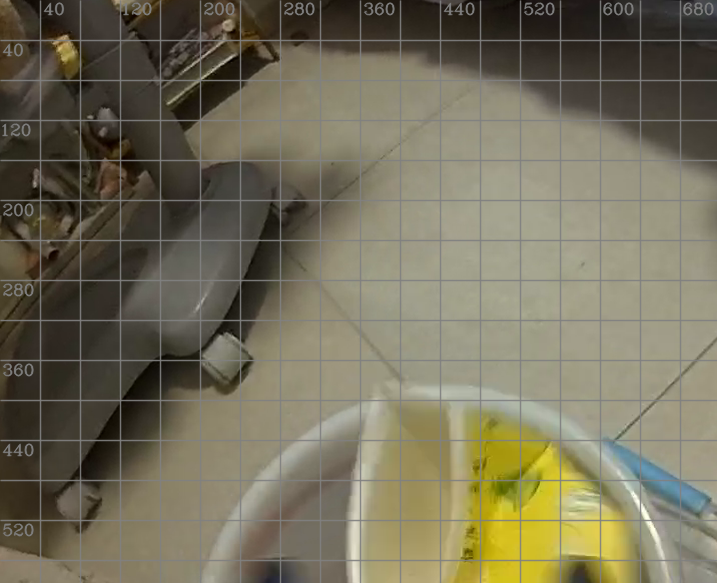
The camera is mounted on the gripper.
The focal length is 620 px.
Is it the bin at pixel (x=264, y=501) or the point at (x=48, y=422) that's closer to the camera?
Of the bin at pixel (x=264, y=501) and the point at (x=48, y=422), the shallower in depth is the bin at pixel (x=264, y=501).

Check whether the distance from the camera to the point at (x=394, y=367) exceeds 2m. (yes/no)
No.

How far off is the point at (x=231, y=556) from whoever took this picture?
In camera coordinates, the point at (x=231, y=556) has a depth of 0.231m.

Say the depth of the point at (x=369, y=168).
Looking through the camera, the point at (x=369, y=168) is about 0.938m away.

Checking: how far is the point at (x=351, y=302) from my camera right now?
Seen from the camera, the point at (x=351, y=302) lies at a depth of 0.767m.

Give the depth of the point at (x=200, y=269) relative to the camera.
The camera's distance to the point at (x=200, y=269) comes out to 0.815m.

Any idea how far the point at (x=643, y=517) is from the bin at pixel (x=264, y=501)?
The point at (x=643, y=517) and the bin at pixel (x=264, y=501) sit about 0.148m from each other.

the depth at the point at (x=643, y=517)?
Measured from the camera, the point at (x=643, y=517) is 0.164m away.

